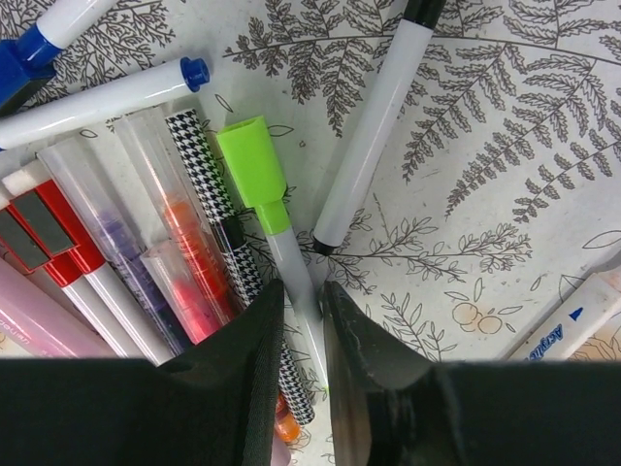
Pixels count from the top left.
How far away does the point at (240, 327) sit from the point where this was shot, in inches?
3.9
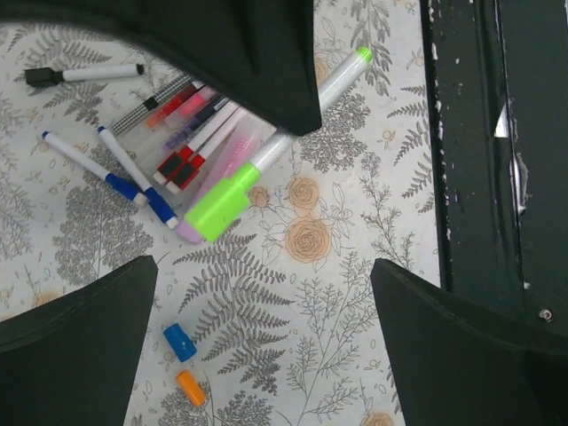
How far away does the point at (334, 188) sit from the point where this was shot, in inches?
13.3
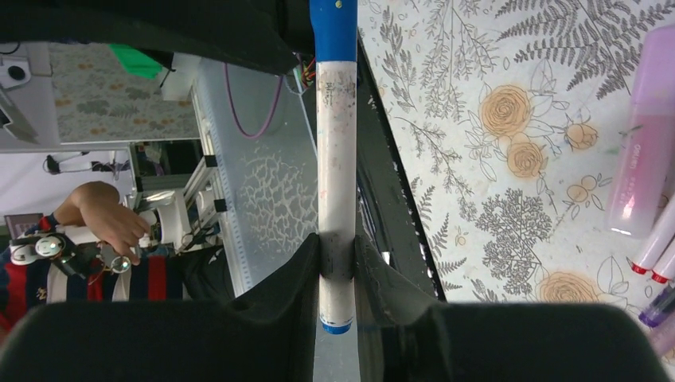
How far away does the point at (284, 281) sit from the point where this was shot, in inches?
3.5
